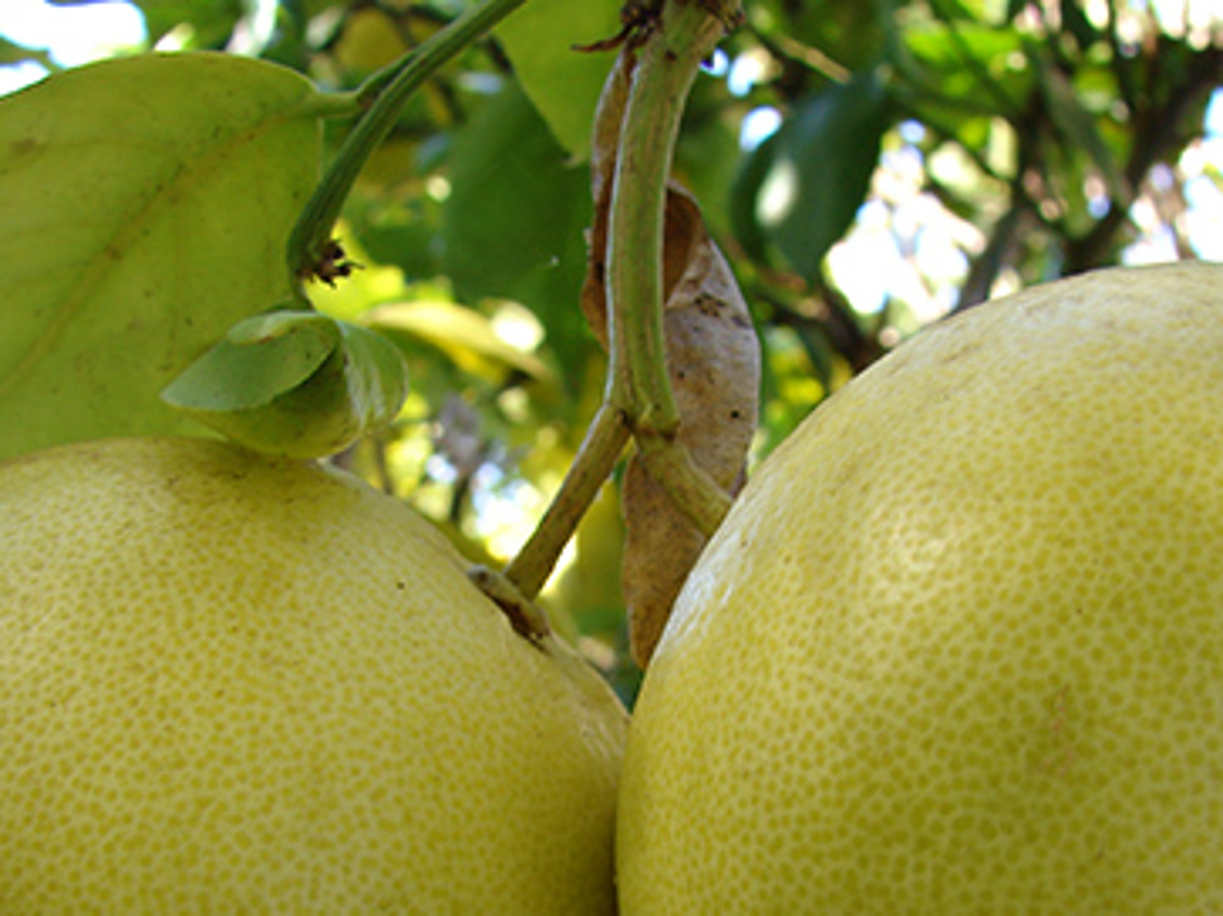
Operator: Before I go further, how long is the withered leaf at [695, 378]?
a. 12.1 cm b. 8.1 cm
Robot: b. 8.1 cm
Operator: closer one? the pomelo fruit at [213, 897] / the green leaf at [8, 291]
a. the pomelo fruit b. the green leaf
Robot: a. the pomelo fruit
